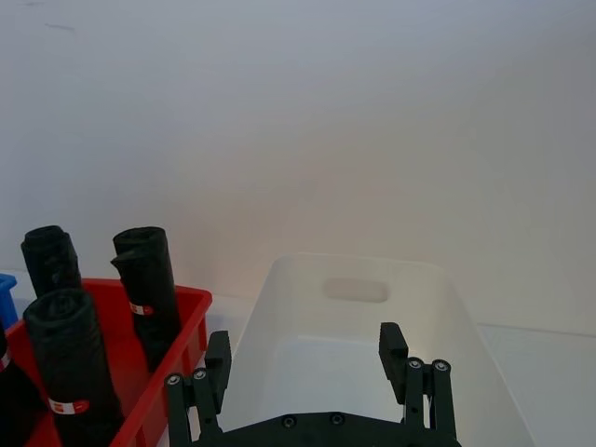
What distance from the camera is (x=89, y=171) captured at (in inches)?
19.74

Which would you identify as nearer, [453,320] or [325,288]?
[453,320]

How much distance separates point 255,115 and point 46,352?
0.313 metres

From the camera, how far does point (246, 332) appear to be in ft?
0.999

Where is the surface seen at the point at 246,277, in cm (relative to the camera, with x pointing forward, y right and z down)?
(53.0, -7.3, 7.8)

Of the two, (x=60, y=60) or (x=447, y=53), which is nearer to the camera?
(x=447, y=53)

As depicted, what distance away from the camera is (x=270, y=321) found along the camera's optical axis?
40.1 cm

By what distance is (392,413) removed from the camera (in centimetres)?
35.7

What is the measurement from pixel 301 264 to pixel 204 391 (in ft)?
0.968

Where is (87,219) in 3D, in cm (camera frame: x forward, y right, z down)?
(53.4, -30.7, -0.7)

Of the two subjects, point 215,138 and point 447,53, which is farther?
point 215,138

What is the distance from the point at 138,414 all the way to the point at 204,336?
15.2 cm

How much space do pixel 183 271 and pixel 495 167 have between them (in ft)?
1.430

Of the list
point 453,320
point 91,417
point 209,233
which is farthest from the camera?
point 209,233

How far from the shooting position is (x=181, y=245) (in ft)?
1.726

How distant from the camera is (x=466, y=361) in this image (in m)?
0.317

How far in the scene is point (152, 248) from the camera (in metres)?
0.339

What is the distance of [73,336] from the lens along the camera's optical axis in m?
0.235

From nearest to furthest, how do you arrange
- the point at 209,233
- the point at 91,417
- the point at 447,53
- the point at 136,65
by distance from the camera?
the point at 91,417 < the point at 447,53 < the point at 136,65 < the point at 209,233

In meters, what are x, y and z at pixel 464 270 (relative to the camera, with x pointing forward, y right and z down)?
(0.470, 0.215, 0.060)

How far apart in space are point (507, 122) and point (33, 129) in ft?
1.933

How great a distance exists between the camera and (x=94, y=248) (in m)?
0.553

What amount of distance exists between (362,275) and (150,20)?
0.378m
